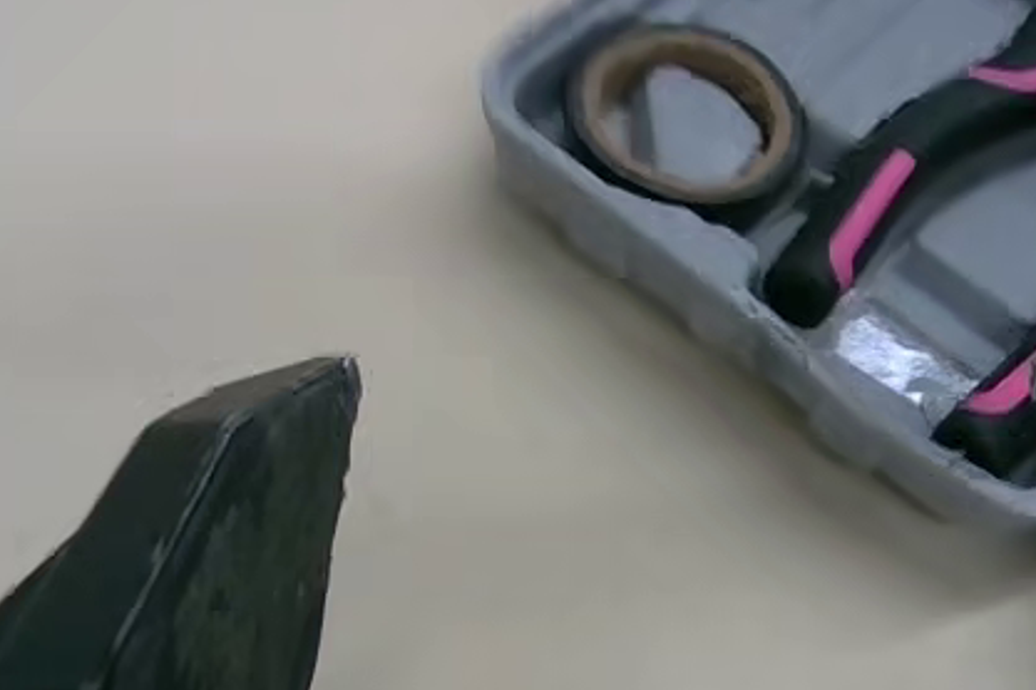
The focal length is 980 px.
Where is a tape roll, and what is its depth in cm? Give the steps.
Location: (719, 60)
Opposite edges: (567, 115), (803, 115)
Size in pixels = 803 - 567 = 236 px
Physical size: about 4.4 cm
Depth = focal length * physical size / size in pixels = 980 * 4.4 / 236 = 18.3 cm
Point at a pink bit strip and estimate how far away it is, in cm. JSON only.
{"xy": [875, 199], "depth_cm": 17.1}
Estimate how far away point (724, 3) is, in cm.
20.4
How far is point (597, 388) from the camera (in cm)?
16.4
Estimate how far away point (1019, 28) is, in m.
0.203
